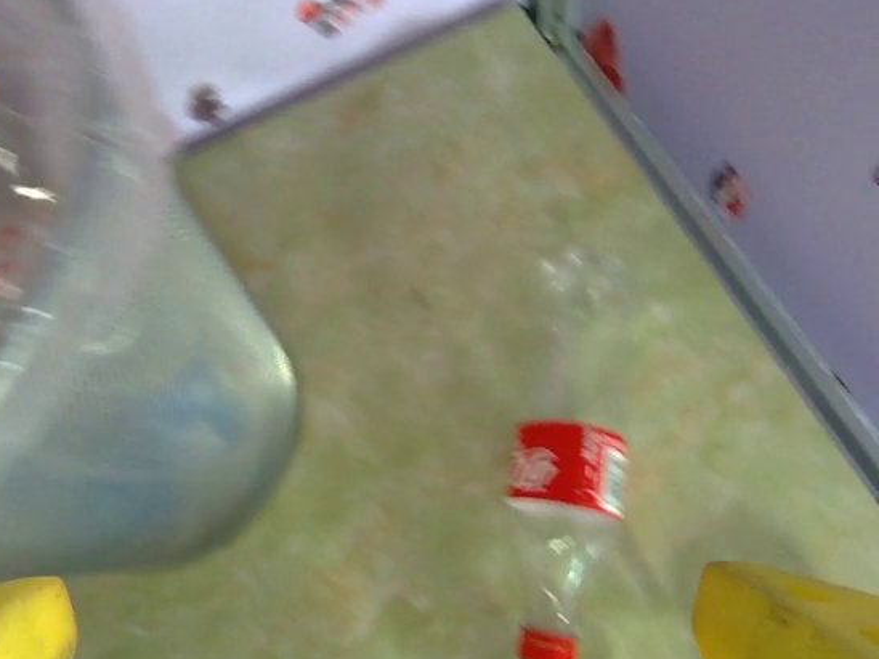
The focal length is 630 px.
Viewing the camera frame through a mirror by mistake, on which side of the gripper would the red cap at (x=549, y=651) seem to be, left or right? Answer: left
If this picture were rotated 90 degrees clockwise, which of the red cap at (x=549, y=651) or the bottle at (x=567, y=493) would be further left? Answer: the red cap
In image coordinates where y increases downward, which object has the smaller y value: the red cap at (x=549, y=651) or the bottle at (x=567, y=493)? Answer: the bottle
